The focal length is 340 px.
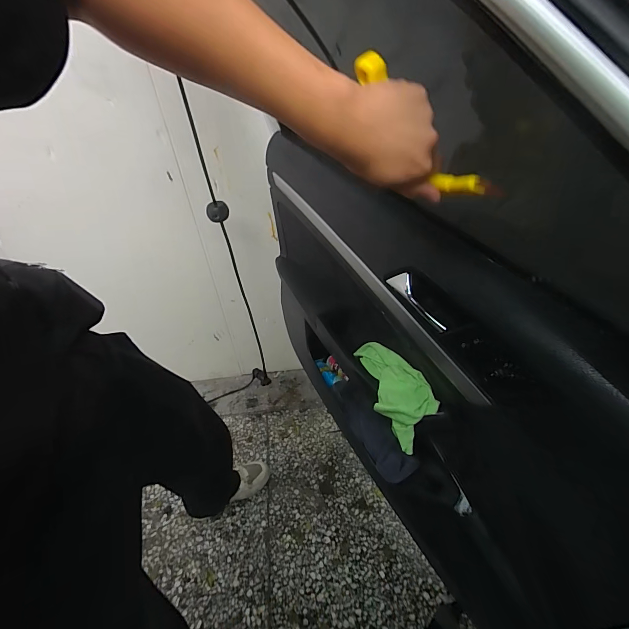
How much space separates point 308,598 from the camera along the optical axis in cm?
90.6

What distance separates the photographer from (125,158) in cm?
91.1

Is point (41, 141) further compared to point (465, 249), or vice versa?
point (41, 141)

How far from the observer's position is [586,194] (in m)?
0.331

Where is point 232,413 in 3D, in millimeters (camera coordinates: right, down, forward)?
(-327, 397, 1347)

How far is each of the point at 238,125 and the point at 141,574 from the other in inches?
38.04

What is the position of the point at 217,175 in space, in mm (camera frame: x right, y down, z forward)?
(-276, -395, 957)

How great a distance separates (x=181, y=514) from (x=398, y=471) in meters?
0.833

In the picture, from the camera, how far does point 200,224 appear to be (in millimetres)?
1034

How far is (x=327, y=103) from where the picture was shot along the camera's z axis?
0.866 feet

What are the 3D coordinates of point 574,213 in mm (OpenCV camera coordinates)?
(265, -103, 341)

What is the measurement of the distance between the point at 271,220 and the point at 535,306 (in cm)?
84.9

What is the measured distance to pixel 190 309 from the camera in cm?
127.1

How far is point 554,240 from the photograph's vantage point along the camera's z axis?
35.5 centimetres

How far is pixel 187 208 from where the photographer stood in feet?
3.299

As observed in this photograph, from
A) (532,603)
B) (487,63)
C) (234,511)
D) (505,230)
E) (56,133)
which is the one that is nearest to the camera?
(487,63)

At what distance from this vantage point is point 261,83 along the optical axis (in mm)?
259

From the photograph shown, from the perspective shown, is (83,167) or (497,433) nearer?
(497,433)

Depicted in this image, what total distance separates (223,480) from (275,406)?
0.363m

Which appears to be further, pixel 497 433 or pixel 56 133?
pixel 56 133

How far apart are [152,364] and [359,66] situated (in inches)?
21.54

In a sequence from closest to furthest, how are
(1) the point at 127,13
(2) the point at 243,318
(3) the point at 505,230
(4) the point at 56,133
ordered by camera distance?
(1) the point at 127,13 → (3) the point at 505,230 → (4) the point at 56,133 → (2) the point at 243,318

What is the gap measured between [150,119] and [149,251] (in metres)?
0.399
